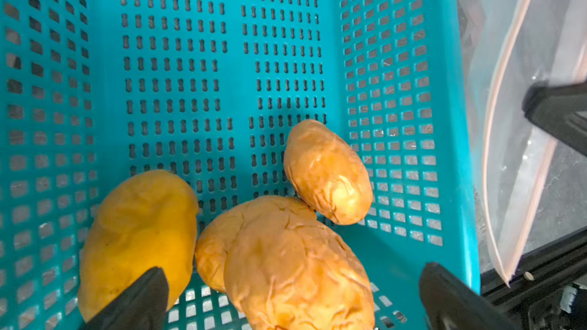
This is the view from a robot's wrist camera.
Prompt: For the orange-brown oval potato at (218, 235) to switch to the other side of the gripper, must it move left or right in the camera's view?
Response: Right.

Prompt: After exchanging the two side halves of this picture, would the left half contain the part of the teal basket at (136, 31)?
Response: No.

